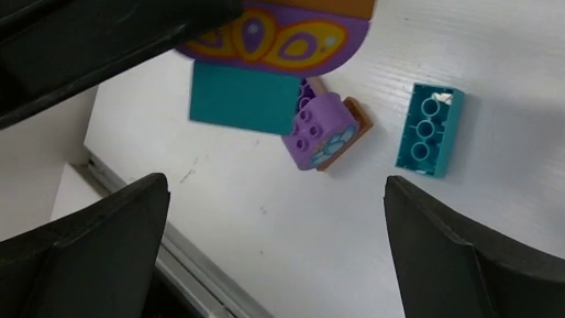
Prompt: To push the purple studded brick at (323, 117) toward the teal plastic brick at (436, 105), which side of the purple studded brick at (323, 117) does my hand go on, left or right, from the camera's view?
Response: left

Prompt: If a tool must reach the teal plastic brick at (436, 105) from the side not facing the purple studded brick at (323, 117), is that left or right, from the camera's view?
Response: right

